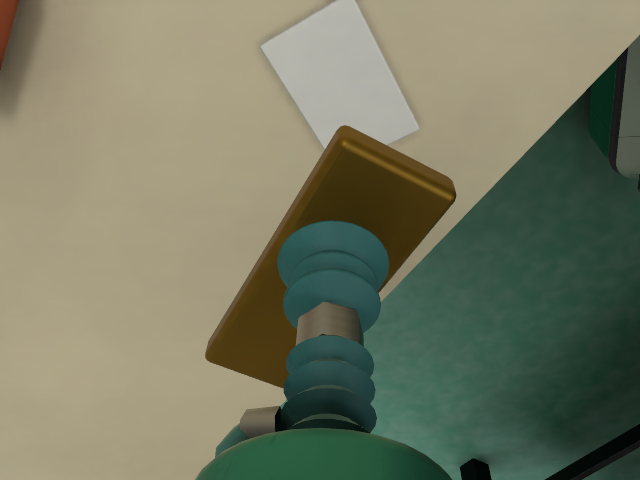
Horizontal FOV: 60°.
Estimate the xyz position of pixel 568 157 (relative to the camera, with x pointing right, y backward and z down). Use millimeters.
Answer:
(532, -1195, -177)

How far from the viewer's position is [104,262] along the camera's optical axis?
15.41 inches

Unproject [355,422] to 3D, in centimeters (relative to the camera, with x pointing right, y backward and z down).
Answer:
(0.6, -8.9, 2.9)

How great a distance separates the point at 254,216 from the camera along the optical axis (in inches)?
14.28

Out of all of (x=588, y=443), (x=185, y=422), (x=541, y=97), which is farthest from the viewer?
(x=588, y=443)

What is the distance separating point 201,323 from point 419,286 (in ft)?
3.500

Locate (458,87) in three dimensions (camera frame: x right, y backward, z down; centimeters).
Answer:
(7.6, -30.5, -8.4)

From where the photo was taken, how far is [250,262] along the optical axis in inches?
15.22

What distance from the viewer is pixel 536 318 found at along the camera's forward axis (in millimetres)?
1486

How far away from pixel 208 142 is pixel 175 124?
21 mm

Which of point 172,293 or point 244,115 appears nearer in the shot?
point 244,115

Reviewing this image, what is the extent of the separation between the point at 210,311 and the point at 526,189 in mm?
1006

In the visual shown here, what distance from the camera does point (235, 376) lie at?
46.2 cm

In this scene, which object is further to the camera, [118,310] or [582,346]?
[582,346]

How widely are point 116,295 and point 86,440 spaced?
7.93 inches

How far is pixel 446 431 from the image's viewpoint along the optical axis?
1807 millimetres

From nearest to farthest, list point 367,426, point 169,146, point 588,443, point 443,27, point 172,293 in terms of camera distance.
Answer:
point 367,426 < point 443,27 < point 169,146 < point 172,293 < point 588,443

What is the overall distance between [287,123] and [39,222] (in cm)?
18.4

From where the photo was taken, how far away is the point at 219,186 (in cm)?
35.0

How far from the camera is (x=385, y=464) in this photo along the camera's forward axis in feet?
0.219

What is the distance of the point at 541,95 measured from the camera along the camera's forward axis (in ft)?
1.005

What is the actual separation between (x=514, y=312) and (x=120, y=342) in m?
1.239

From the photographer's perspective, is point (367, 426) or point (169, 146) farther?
point (169, 146)
